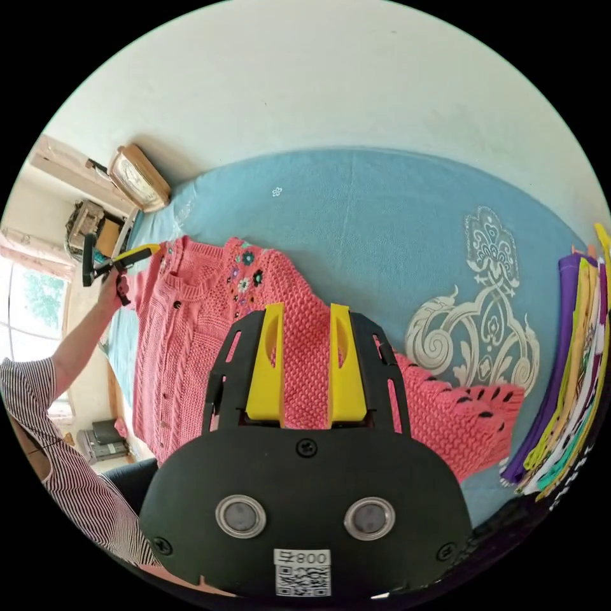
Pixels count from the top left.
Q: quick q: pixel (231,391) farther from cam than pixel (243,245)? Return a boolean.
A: False
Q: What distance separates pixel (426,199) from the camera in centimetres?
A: Roughly 19.2 cm.
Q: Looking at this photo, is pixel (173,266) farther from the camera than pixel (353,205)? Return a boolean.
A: True
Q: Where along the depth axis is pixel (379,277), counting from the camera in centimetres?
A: Roughly 20.4 cm.
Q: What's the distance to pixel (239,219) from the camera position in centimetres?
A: Roughly 29.4 cm.
